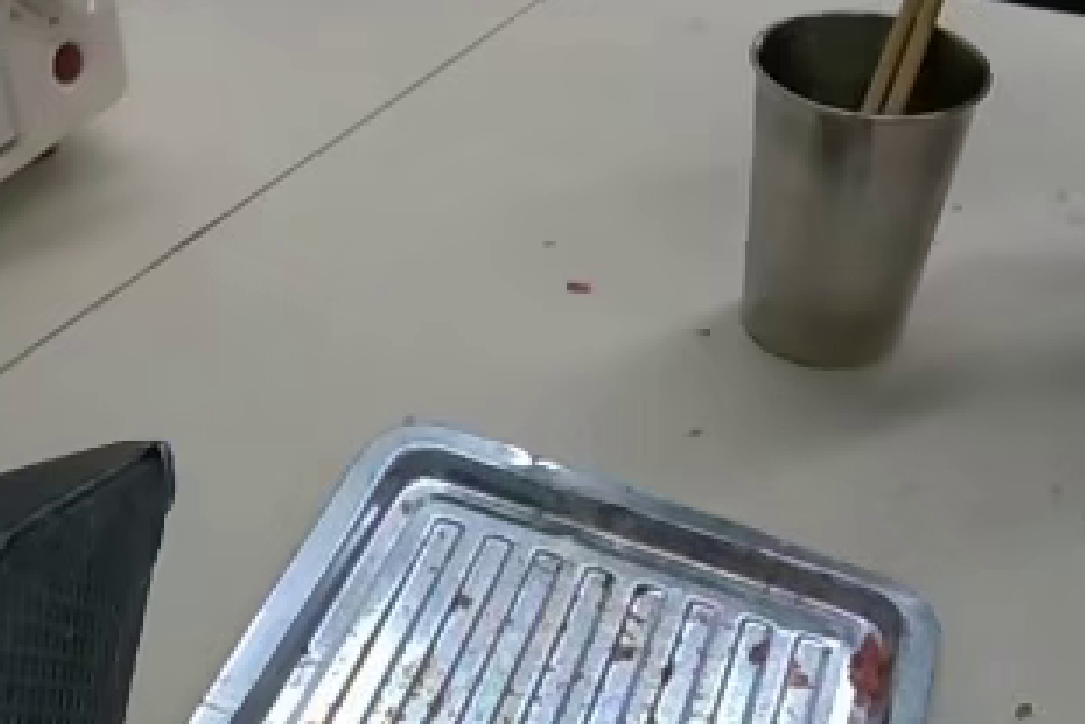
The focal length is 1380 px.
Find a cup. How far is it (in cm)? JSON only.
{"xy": [848, 183], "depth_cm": 33.9}
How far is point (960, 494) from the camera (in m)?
0.337
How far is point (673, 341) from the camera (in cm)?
38.5
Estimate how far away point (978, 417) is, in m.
0.360
